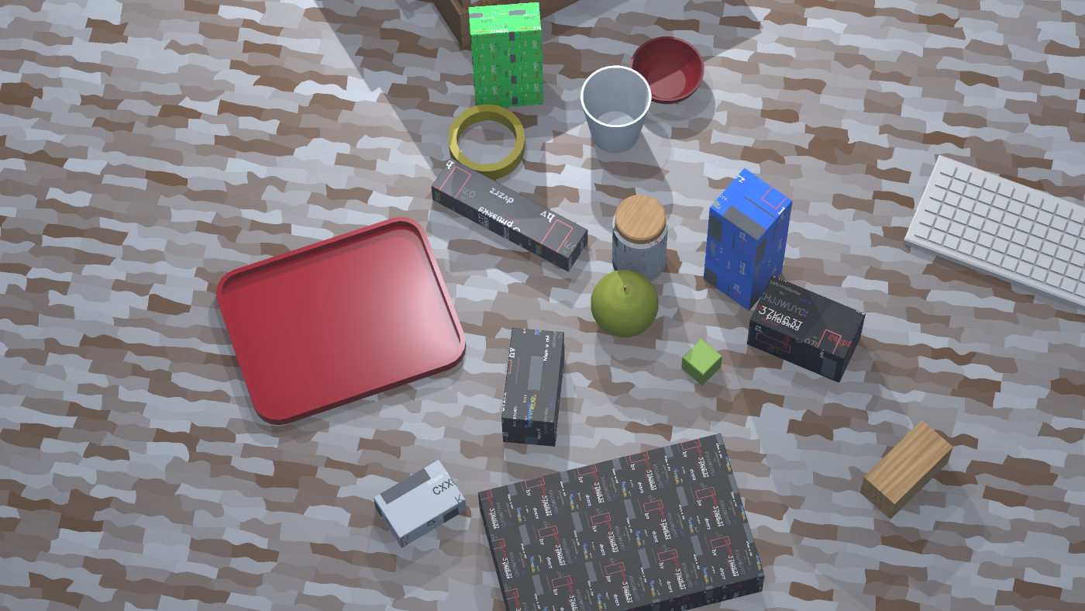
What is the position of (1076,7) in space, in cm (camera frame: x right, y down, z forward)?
(69.2, -38.6, 353.3)

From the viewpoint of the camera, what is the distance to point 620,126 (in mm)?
3363

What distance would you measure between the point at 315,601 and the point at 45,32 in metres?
0.867

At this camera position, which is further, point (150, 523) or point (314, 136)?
point (314, 136)

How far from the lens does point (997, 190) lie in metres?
3.404

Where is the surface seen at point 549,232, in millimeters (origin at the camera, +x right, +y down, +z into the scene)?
(8, -90, 3362)

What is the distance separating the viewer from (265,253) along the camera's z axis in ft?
11.146

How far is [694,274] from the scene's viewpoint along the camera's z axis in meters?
3.376

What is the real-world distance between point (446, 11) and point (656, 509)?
73.4 cm

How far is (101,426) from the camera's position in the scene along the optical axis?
3.301 metres

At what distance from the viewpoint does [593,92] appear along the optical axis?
3420 mm

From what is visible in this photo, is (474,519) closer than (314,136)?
Yes

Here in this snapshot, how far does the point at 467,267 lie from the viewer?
3.385 metres

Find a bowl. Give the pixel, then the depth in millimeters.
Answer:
(669, 68), 3498 millimeters

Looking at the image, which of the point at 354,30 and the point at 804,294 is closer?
the point at 804,294

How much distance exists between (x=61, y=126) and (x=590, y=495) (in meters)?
0.856

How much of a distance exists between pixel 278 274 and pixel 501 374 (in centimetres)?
31.0

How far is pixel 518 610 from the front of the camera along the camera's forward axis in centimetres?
313.5
